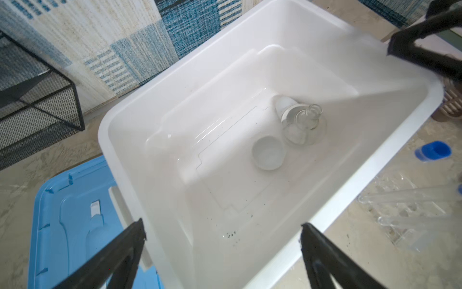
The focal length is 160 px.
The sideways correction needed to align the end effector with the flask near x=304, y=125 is fifteen centimetres to the right.
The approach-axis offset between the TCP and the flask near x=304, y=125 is twenty centimetres.
